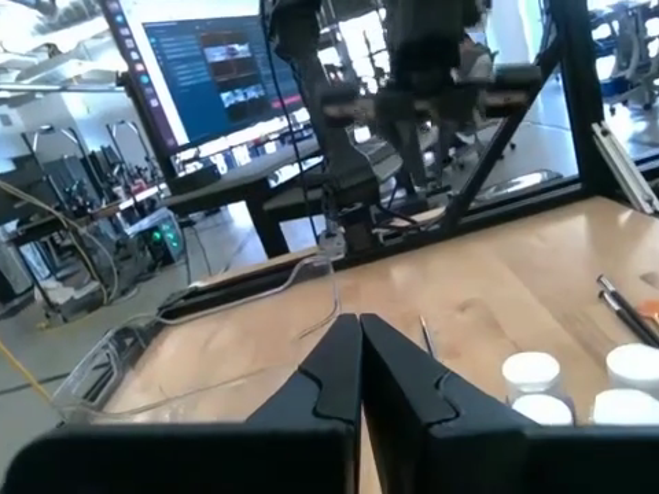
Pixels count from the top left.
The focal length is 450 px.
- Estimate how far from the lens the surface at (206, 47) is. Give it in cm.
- 128.1 centimeters
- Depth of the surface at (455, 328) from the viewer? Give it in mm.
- 466 millimeters
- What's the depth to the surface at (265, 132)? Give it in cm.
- 145.8 centimeters
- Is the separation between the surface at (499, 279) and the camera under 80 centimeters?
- yes
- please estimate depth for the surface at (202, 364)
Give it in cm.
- 56.8 centimeters
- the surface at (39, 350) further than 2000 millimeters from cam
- yes
